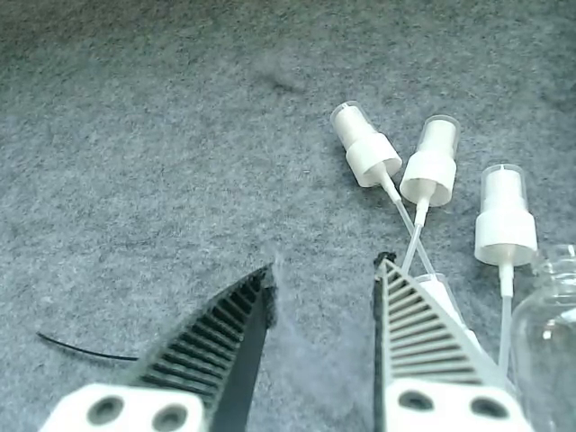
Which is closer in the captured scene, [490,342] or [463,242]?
[490,342]

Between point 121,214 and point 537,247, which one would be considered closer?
point 537,247

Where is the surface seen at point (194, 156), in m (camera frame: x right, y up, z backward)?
(-0.055, 0.035, -0.241)

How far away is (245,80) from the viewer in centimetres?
26.0

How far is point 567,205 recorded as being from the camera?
0.180 m

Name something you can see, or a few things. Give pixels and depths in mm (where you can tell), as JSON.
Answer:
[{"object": "spray tops", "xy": [431, 161], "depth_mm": 185}, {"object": "thin black wire", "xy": [81, 350]}]

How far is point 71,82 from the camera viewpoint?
11.76 inches

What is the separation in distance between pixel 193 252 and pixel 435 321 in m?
0.142

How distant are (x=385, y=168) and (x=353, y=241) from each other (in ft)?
0.123

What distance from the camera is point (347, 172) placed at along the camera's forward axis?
0.212 metres

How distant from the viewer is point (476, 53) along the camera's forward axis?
0.755 ft

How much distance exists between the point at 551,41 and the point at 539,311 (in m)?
0.153

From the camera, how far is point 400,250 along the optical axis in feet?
0.614

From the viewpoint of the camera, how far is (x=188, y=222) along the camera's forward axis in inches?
8.65

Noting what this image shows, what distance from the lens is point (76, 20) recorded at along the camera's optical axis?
1.101 ft

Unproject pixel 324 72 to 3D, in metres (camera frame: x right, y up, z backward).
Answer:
(0.023, 0.087, -0.249)

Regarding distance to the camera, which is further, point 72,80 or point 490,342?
point 72,80

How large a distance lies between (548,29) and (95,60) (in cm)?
30.0
